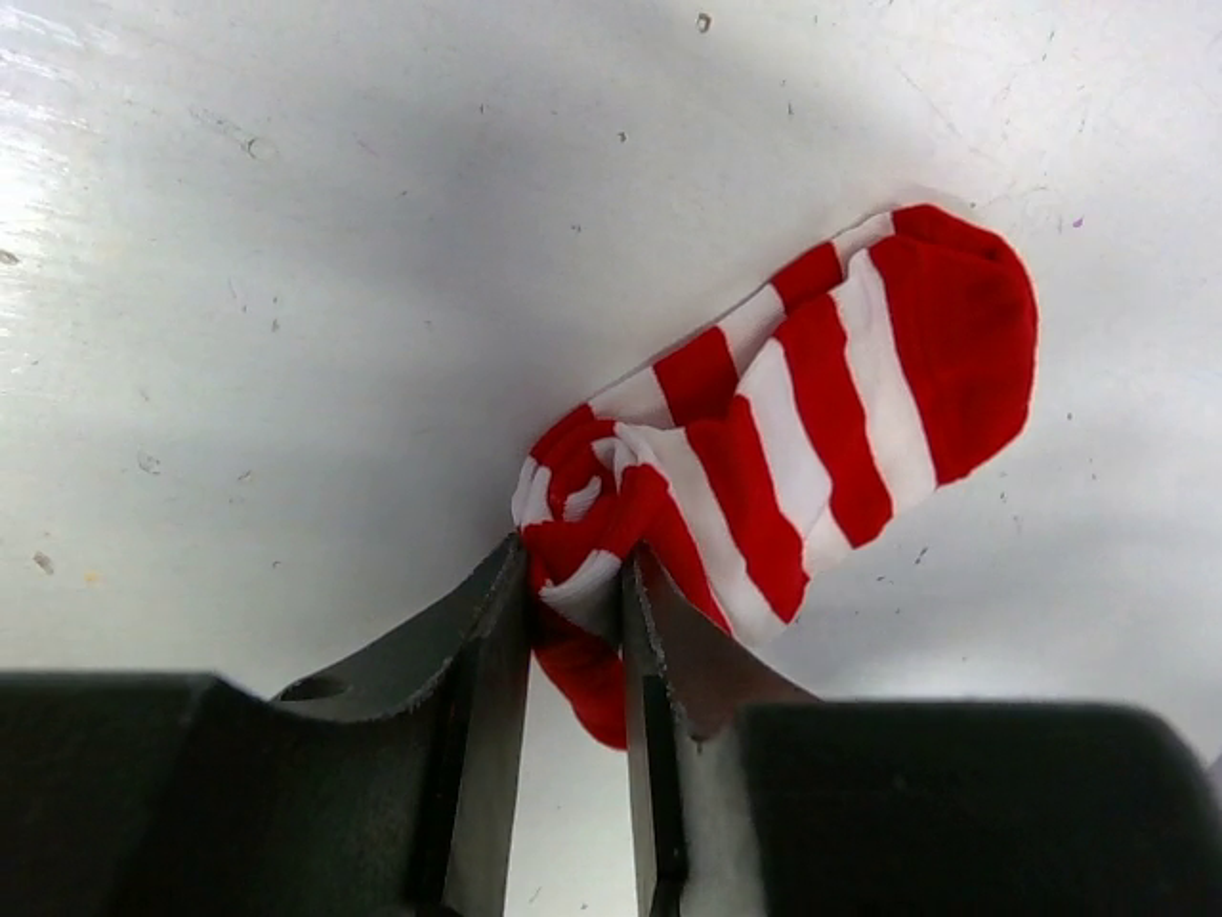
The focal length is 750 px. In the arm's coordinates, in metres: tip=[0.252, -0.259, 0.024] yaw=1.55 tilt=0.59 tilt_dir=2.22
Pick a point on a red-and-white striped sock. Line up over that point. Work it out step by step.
Red-and-white striped sock: at (841, 404)
Going straight down, the gripper lands at: (578, 552)
Offset right in the image ≈ 0.065 m
Offset up in the image ≈ 0.019 m
Image right, in the arm's axes = (cos(yaw), sin(yaw)) = (cos(1.55), sin(1.55)) = (0.021, 1.000)
Image up, in the arm's axes = (-sin(yaw), cos(yaw)) = (-1.000, 0.021)
Move = offset right * image right + offset up * image up = 0.065 * (0.021, 1.000) + 0.019 * (-1.000, 0.021) = (-0.018, 0.065) m
New position = tip + move = (0.252, -0.259) + (-0.018, 0.065) = (0.234, -0.194) m
Distance to move = sqrt((-0.018)^2 + 0.065^2) = 0.067 m
Lined up before moving (within 0.02 m)? 0.067 >= 0.02, so no
